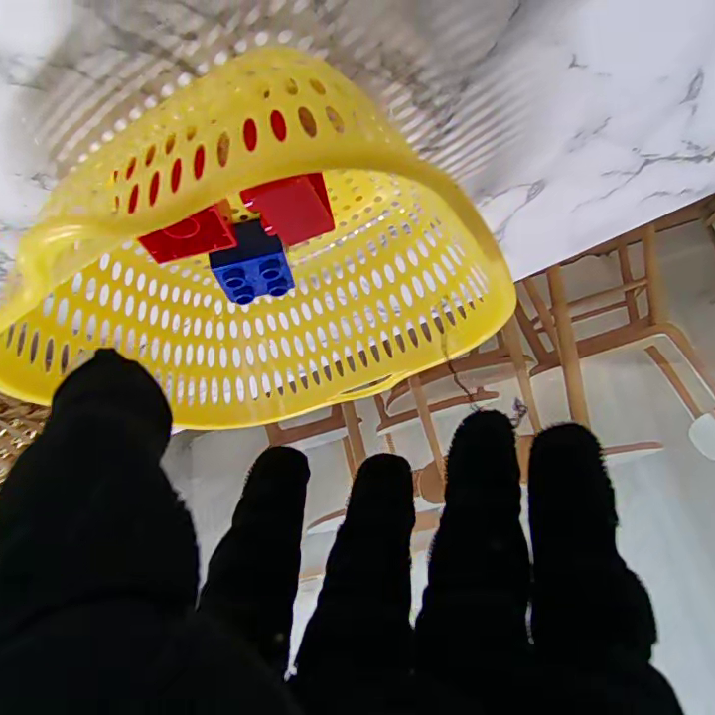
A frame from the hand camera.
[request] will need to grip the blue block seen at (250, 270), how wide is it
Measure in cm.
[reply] 3.2 cm
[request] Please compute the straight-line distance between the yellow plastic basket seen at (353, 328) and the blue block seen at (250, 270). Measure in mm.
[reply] 61 mm
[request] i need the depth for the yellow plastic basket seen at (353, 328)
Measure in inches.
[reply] 10.5 in
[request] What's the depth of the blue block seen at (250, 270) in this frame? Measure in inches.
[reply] 9.1 in
